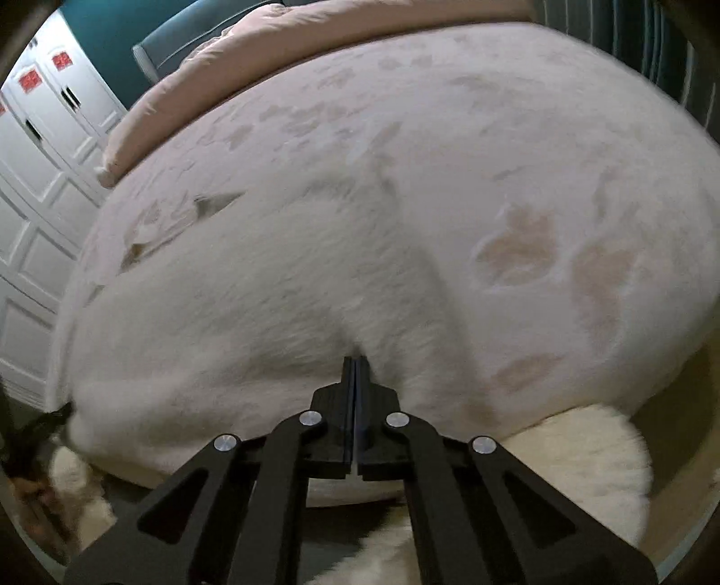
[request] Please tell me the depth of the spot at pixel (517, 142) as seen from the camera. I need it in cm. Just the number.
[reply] 19.7
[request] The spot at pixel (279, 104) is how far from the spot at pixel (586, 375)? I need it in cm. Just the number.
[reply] 54.3
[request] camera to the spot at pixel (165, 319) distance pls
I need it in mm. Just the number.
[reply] 190
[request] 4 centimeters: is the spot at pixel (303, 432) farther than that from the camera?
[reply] Yes
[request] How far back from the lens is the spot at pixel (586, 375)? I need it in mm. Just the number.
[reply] 113
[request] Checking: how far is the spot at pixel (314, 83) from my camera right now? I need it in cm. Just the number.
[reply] 39.9
